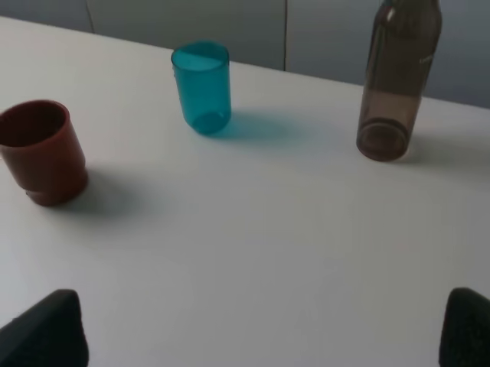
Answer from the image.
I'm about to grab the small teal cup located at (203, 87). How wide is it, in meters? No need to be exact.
0.05 m

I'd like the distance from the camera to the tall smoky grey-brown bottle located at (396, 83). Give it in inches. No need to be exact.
17 in

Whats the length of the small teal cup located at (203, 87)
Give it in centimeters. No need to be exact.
10 cm

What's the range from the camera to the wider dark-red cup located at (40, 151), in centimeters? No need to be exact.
40 cm

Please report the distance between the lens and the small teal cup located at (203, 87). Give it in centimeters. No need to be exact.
48 cm

